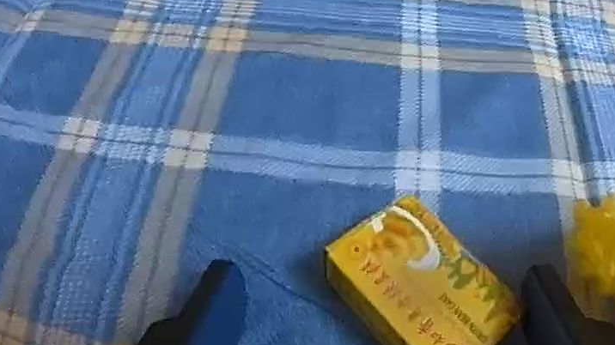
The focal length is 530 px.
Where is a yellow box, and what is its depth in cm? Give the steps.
Location: (422, 294)
Opposite edges: (371, 333), (465, 249)
Size in pixels = √((465 - 371)² + (333 - 249)²) = 126 px
Actual size ≈ 2.9 cm
Depth = focal length · actual size / size in pixels = 530 · 2.9 / 126 = 12.2 cm
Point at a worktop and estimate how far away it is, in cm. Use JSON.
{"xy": [308, 82], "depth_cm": 16.7}
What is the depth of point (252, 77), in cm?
16.5
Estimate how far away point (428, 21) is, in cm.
19.2
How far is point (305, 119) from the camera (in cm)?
15.8
